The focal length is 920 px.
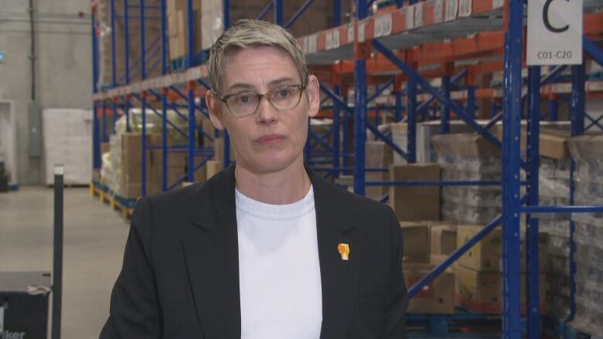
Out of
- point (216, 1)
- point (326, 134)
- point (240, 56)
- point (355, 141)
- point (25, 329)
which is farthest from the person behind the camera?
point (326, 134)

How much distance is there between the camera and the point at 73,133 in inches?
807

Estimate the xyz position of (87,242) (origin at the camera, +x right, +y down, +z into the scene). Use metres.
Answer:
(-2.70, 0.92, 11.56)

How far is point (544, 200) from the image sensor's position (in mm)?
5902

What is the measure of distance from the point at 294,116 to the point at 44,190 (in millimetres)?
19043

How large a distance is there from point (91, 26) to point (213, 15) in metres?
12.2

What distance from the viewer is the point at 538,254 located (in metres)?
5.14

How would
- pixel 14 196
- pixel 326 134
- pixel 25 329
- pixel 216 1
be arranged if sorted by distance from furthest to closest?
pixel 14 196 → pixel 326 134 → pixel 216 1 → pixel 25 329

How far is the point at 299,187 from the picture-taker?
196 centimetres

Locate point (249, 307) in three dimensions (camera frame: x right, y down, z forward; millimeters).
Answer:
(-106, 283, 1875)

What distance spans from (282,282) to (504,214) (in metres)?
2.22

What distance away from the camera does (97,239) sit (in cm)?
1184

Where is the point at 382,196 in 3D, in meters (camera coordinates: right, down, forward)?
(0.66, 0.23, 7.50)

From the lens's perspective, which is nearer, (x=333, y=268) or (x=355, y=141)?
(x=333, y=268)

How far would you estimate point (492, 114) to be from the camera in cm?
1301

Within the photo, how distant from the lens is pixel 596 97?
34.8 ft

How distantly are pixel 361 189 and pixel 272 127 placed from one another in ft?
12.1

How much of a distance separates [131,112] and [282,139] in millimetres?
12846

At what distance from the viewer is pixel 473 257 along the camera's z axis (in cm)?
599

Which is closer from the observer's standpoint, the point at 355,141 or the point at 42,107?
the point at 355,141

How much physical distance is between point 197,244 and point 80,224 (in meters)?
12.2

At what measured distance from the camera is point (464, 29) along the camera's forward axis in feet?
17.3

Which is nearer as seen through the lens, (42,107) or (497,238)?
(497,238)
